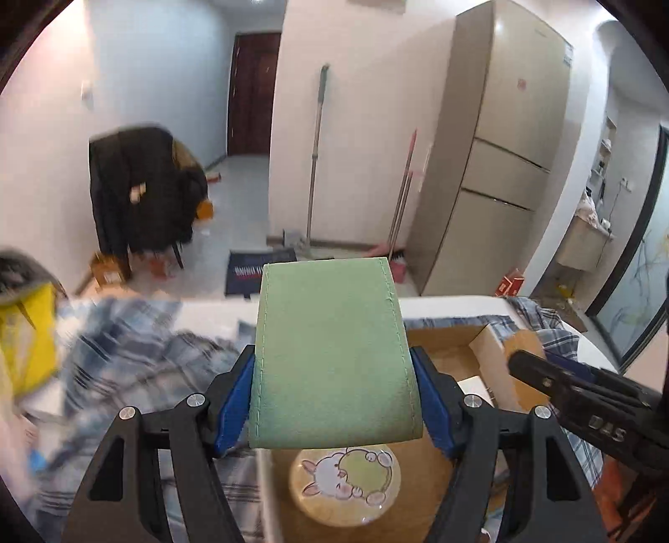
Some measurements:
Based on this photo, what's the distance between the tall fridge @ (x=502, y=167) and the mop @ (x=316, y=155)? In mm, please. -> ~972 mm
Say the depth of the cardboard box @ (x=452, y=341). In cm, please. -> ~25.7 cm
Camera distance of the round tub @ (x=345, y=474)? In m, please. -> ~0.123 m
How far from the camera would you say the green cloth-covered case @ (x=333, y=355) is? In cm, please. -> ~10.6 cm
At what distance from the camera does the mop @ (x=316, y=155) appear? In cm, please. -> ~130.2 cm
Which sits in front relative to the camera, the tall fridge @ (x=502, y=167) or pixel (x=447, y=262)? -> the tall fridge @ (x=502, y=167)
